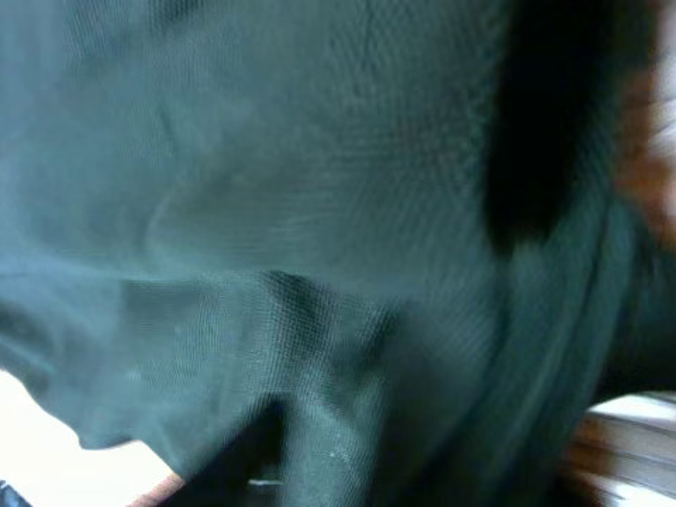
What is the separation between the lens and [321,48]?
0.241ft

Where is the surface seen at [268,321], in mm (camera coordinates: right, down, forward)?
(-15, 15, 100)

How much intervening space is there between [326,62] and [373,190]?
2.2 centimetres

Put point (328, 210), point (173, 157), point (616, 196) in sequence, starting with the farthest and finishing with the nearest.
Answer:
point (173, 157) → point (328, 210) → point (616, 196)

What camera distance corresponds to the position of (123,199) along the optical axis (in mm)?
124

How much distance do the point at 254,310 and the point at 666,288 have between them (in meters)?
0.078

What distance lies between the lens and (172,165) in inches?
4.29

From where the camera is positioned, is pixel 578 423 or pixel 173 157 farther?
pixel 173 157

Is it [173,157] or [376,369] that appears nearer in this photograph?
[376,369]

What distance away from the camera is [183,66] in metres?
0.097

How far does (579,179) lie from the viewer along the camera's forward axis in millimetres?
62

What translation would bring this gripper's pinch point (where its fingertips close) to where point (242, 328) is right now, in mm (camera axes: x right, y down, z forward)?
(-29, -17, 14)

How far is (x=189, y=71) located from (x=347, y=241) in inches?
1.99

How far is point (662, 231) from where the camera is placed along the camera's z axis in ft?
0.193

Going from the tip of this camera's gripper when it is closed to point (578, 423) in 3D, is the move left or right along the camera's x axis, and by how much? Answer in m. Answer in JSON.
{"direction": "right", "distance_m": 0.034}

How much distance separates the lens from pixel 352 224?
0.257 ft

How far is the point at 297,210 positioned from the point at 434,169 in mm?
28

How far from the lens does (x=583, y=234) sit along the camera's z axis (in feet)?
0.206

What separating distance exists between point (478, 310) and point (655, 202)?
0.097ft

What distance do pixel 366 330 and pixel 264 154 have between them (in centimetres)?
3.9

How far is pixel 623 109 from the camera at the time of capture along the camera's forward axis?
5.7 cm

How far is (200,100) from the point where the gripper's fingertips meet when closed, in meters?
0.075

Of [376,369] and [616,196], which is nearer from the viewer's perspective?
[616,196]

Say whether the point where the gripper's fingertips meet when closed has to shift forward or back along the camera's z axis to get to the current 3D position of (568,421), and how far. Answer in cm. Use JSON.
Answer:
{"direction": "back", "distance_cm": 2.1}

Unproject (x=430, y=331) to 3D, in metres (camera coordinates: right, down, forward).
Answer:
(0.016, 0.014, 0.079)

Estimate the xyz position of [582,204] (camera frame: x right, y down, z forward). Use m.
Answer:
(0.035, -0.007, 0.062)

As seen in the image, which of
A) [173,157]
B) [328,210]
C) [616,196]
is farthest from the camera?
[173,157]
